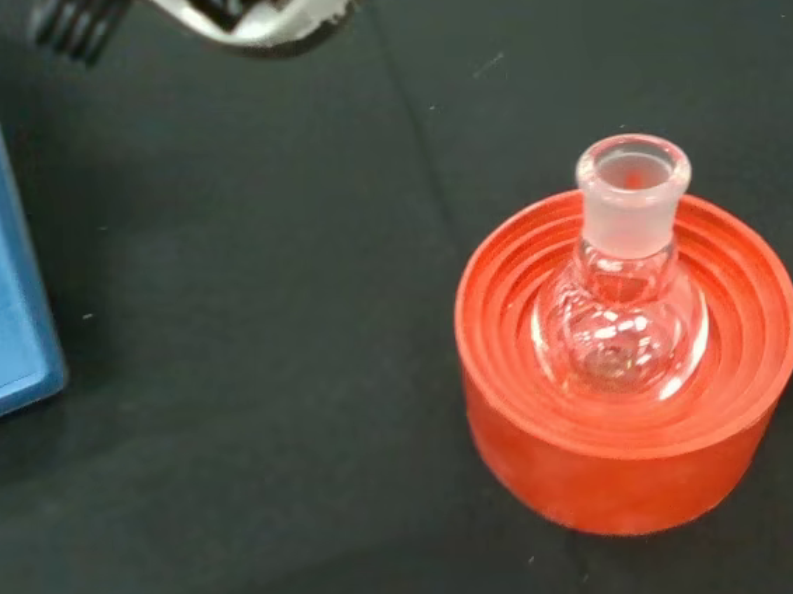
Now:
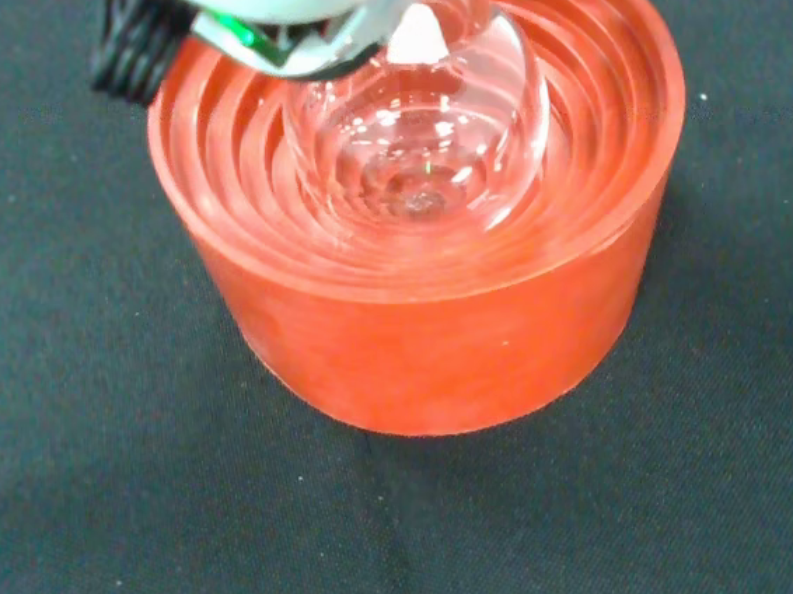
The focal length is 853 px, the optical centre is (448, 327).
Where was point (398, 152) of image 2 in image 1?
[608, 352]
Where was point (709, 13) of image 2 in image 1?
out of view
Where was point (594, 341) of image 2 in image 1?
[736, 476]
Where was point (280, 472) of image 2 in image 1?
[517, 556]
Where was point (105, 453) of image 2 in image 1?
[398, 537]
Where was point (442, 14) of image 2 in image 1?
[645, 272]
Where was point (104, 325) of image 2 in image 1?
[386, 446]
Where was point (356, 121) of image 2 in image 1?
[585, 332]
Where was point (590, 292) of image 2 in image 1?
[740, 449]
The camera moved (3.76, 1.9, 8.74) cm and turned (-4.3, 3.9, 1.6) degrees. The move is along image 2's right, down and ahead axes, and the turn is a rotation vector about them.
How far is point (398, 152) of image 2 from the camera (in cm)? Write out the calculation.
Match in image 1: (608, 352)
Lens distortion: small
With the camera's turn undone = (608, 352) rotated by (4.3, -3.9, -1.6) degrees = (548, 284)
Shift in x = 548 − 398 = 150 px
Pixels from centre = 548 − 448 = 100 px
Depth = (focal length × move right − pixels from centre × move ahead) ÷ shift = (853 × 3.76 − 100 × 8.74) ÷ 150 = (3207.28 − 874) ÷ 150 = 2333.28 ÷ 150 = 15.6 cm
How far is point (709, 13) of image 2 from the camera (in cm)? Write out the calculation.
Match in image 1: out of view, so can't triangulate
Depth ≈ 23.4 cm
